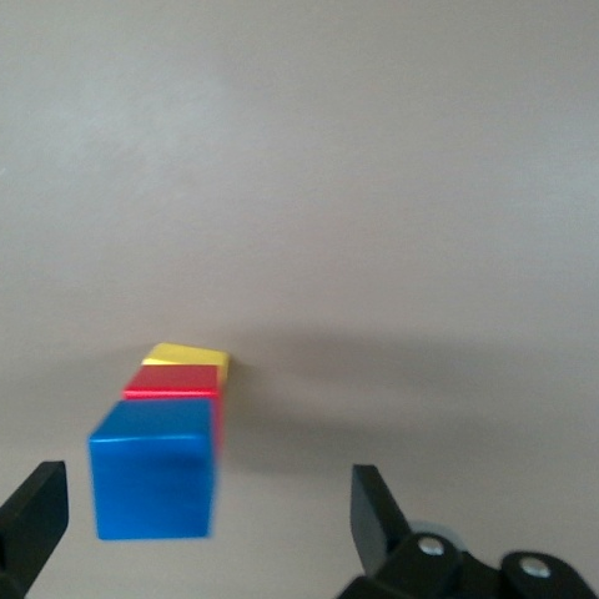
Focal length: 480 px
nearest pick (the blue block near 150,449, the red block near 159,381) ... The blue block.
the blue block near 150,449 width (real) ... 5.1 cm.
